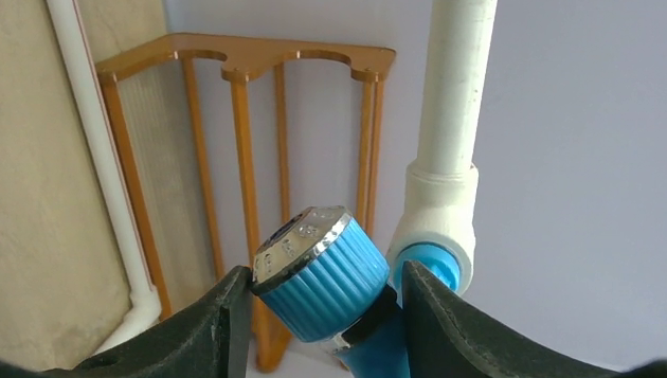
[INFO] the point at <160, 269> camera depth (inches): 24.9
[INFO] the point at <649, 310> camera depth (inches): 26.1
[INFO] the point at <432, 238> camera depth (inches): 7.5
